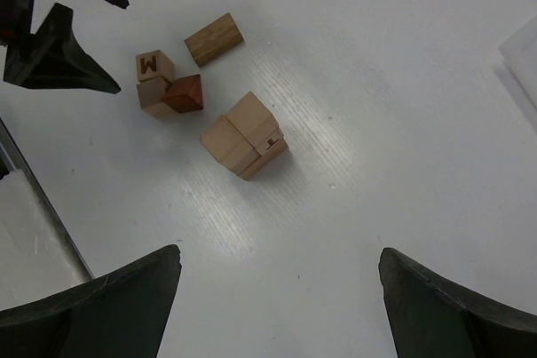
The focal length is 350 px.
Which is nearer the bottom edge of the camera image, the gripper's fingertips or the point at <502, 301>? the point at <502, 301>
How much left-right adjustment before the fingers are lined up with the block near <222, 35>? left: 72 mm
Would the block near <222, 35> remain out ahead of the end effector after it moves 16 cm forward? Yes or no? yes
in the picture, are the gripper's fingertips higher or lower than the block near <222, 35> lower
